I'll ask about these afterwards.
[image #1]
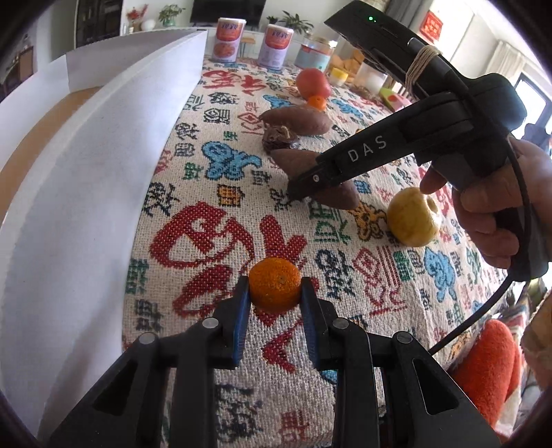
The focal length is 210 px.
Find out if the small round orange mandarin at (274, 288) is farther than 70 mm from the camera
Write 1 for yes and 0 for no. 1
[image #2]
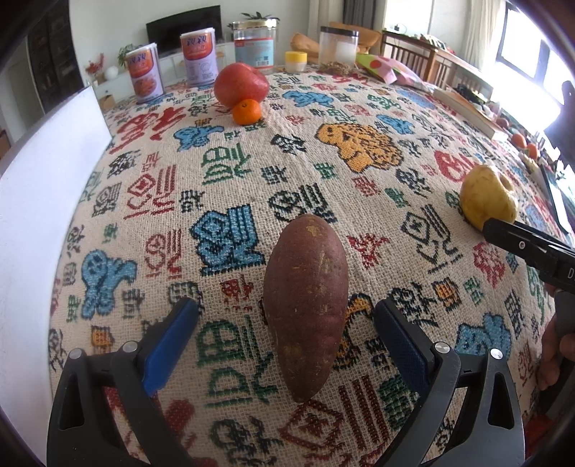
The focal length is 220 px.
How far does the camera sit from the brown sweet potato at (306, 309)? 82 mm.
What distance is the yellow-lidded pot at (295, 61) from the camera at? 351 mm.
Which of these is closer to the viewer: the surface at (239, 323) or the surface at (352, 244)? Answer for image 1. The surface at (239, 323).
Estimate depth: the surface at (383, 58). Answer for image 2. 365 mm.
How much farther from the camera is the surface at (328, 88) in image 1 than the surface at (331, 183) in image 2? 135 mm.
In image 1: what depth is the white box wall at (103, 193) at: 81 mm.
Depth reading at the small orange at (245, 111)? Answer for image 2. 212 mm.
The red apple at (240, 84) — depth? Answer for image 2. 204 mm.
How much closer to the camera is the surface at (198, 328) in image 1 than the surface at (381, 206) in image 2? 88 mm.
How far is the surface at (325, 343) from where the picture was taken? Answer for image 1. 67 mm.
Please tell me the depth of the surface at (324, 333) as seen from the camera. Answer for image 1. 71 mm.
